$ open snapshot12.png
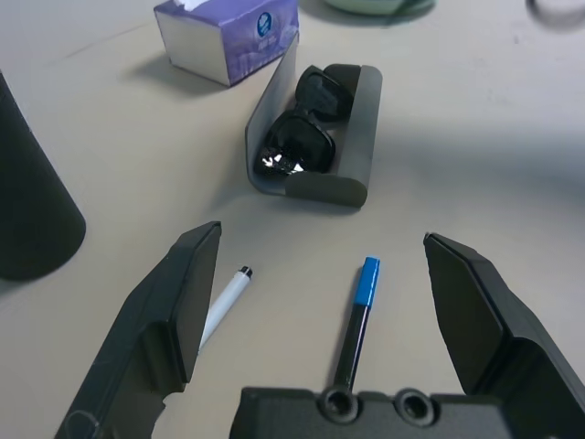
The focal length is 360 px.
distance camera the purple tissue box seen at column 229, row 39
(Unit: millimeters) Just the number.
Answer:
341
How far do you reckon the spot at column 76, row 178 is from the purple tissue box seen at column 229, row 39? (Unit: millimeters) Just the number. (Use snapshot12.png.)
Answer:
188
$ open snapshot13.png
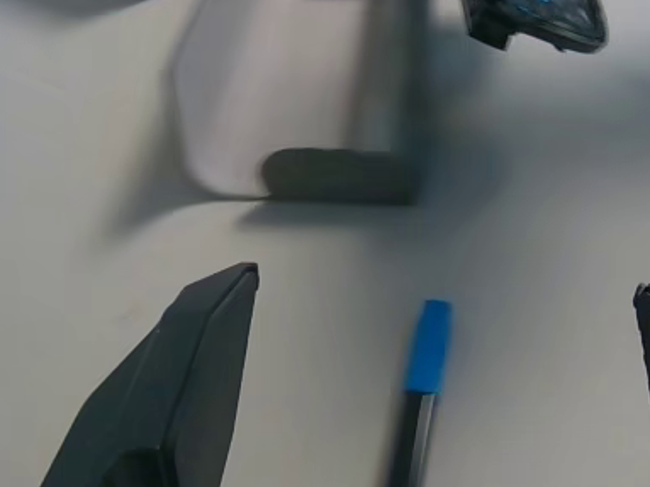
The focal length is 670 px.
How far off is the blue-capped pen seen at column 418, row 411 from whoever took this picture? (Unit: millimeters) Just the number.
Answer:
195
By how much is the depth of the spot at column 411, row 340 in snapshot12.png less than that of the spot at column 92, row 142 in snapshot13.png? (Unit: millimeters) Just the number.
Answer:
102
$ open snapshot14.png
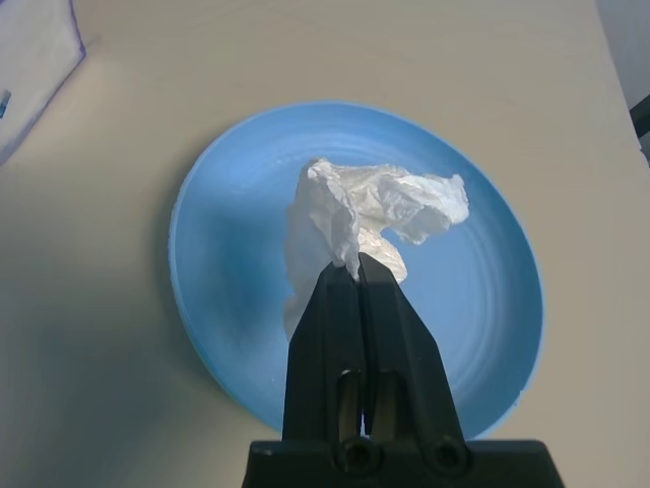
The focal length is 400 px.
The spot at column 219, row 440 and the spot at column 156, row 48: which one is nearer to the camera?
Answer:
spot at column 219, row 440
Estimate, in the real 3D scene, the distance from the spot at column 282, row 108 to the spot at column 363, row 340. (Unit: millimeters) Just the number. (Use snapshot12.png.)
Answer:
222
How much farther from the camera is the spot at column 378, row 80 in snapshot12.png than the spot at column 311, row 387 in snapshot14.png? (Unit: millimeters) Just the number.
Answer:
251
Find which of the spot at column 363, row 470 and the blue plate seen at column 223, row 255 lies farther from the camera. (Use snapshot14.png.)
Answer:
blue plate seen at column 223, row 255
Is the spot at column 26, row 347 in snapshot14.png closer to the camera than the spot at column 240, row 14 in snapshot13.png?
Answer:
Yes
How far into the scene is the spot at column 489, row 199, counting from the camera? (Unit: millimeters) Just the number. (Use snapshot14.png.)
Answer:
252
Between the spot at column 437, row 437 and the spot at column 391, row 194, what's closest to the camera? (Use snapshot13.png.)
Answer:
spot at column 437, row 437
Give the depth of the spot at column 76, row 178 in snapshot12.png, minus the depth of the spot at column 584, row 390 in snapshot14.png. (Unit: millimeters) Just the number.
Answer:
68
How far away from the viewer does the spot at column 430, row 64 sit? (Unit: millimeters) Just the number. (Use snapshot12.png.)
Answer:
395
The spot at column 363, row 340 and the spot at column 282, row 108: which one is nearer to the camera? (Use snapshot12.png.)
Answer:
spot at column 363, row 340
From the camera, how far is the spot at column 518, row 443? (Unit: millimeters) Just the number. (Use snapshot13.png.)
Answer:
189
